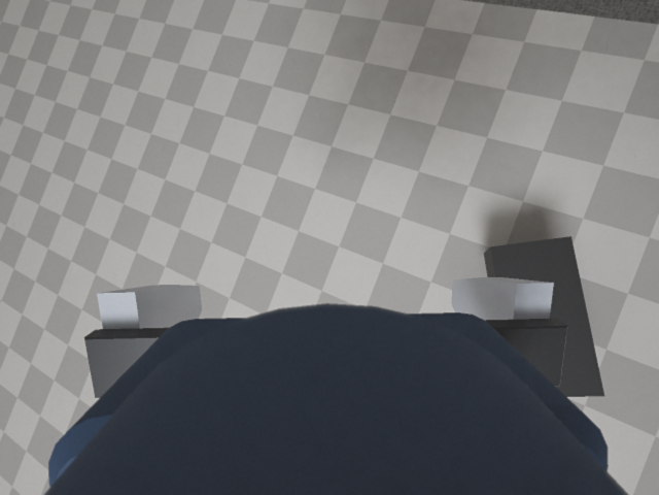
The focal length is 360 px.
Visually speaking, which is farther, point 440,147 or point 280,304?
point 280,304

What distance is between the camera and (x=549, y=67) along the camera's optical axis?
0.907 feet

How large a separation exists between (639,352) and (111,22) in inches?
23.95

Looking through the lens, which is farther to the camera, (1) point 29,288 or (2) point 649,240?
(1) point 29,288

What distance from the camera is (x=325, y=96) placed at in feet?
1.086

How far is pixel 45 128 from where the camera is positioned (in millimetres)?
440

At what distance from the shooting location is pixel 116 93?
411 millimetres

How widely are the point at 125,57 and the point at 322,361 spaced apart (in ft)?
1.656

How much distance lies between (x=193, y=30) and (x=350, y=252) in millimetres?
303

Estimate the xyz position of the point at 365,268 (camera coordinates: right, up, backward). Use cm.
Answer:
(3.0, -1.8, -30.0)

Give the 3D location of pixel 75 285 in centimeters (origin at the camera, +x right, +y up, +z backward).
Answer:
(-28.0, -4.1, -39.4)

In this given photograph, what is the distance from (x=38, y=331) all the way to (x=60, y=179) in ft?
0.575

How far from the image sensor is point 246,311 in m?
0.328

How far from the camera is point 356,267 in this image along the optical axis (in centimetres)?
30.2

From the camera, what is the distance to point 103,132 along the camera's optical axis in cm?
41.0

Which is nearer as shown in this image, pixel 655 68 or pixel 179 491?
pixel 179 491

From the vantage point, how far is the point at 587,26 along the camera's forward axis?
0.272 meters
